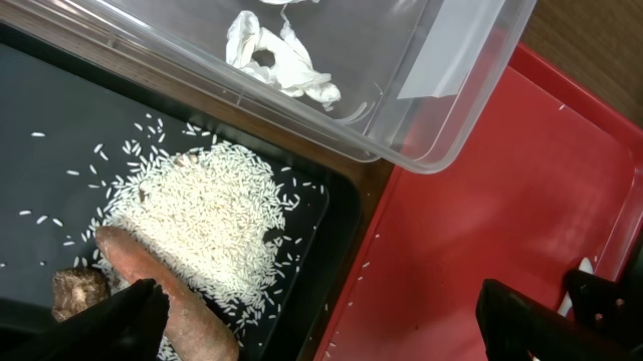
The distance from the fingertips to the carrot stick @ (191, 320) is 153 mm.
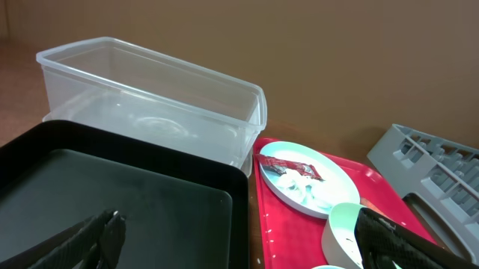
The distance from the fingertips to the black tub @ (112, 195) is 247 mm.
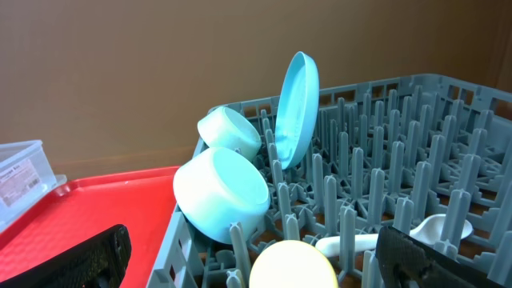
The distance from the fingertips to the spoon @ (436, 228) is 270 mm.
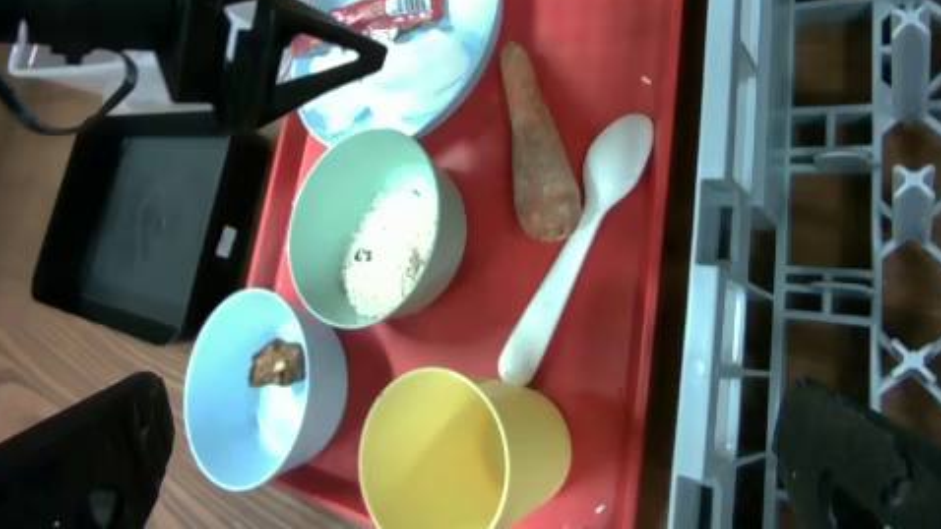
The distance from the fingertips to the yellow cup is 240 mm.
